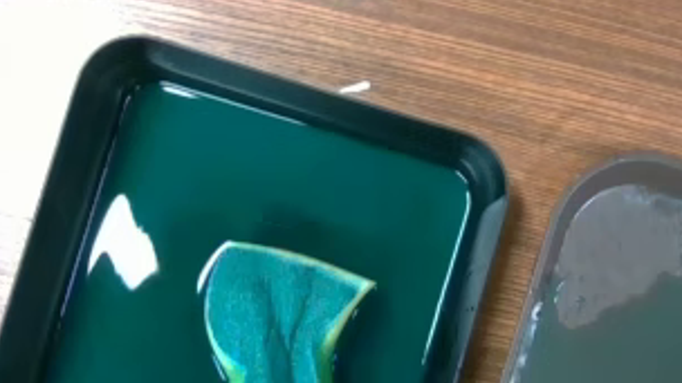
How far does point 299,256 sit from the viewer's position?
31.8cm

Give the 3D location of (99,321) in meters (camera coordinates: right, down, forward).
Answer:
(-0.110, 0.060, 0.341)

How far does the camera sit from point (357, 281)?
0.315 metres

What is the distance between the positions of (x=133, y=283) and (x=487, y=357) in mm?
169

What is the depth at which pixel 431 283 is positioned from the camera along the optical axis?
343mm

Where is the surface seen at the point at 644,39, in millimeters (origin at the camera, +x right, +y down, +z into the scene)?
(151, -76, 359)

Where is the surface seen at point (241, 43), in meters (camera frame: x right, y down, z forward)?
(-0.046, -0.069, 0.358)

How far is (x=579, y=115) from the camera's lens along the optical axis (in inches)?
13.95

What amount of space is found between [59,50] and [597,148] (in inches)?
10.20

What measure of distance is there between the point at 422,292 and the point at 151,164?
140 mm

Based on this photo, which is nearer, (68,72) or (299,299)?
(299,299)

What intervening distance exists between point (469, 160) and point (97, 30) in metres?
0.183

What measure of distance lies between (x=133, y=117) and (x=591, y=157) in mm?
218

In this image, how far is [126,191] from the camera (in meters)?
0.348

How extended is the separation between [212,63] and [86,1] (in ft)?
0.247

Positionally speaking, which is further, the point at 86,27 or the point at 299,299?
the point at 86,27

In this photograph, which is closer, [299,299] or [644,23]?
[299,299]

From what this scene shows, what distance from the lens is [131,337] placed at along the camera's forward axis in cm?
34.0

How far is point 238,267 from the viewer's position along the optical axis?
313 millimetres

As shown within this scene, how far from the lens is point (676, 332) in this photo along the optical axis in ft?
1.111

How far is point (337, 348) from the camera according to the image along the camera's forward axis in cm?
33.9
